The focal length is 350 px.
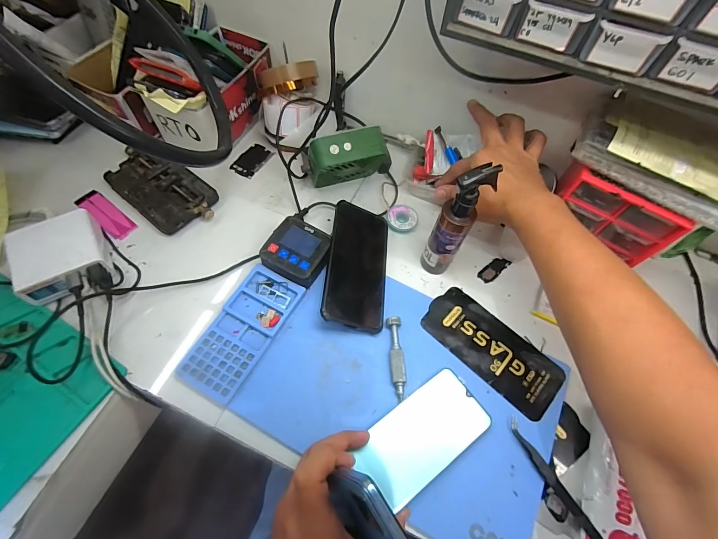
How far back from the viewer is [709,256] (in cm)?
49.9

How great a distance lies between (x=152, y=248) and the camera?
17.74 inches

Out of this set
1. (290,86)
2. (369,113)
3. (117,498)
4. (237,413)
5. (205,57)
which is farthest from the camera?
(117,498)

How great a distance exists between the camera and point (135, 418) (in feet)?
1.359

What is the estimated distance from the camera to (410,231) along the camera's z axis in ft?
1.593

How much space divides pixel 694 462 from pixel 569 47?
31.3 cm

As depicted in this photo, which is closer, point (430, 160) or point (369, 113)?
point (430, 160)

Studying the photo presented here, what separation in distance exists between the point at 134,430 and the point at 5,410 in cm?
12.1

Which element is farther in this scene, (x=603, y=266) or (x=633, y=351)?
(x=603, y=266)

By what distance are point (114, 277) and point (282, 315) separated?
0.212 m

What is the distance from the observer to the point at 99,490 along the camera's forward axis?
1.324 ft

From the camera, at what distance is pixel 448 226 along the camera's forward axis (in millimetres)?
385

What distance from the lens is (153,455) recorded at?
971 millimetres

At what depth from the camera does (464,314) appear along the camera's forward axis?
42.2 cm

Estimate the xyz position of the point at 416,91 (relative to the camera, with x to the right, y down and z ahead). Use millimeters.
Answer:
(88, -272, 534)

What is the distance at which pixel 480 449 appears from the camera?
35.1 cm

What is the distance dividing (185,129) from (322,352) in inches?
14.38

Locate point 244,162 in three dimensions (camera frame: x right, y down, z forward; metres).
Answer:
(-0.175, -0.163, 0.532)

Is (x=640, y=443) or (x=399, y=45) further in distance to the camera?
(x=399, y=45)

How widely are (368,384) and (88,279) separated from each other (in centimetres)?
33.9

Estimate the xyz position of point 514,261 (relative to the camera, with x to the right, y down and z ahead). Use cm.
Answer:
(20.7, -1.0, 46.4)

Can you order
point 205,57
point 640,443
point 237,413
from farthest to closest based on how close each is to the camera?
point 205,57
point 237,413
point 640,443

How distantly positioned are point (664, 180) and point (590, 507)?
0.333 meters
